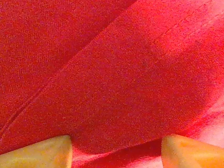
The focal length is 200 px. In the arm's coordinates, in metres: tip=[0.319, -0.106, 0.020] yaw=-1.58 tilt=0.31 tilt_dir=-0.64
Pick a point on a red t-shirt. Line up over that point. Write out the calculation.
Red t-shirt: at (101, 48)
Where the gripper would land: (116, 143)
Gap right in the image ≈ -0.006 m
Gap up in the image ≈ 0.045 m
Image right, in the arm's axes = (cos(yaw), sin(yaw)) = (cos(-1.58), sin(-1.58)) = (-0.009, -1.000)
Image up, in the arm's axes = (-sin(yaw), cos(yaw)) = (1.000, -0.009)
Move = gap right × image right + gap up × image up = -0.006 × (-0.009, -1.000) + 0.045 × (1.000, -0.009) = (0.045, 0.006) m
Goal = tip + move = (0.319, -0.106) + (0.045, 0.006) = (0.364, -0.100) m
Length of the move = √(0.045² + 0.006²) = 0.045 m
Lined up to begin with (within 0.02 m)? 0.045 ≥ 0.02, so no
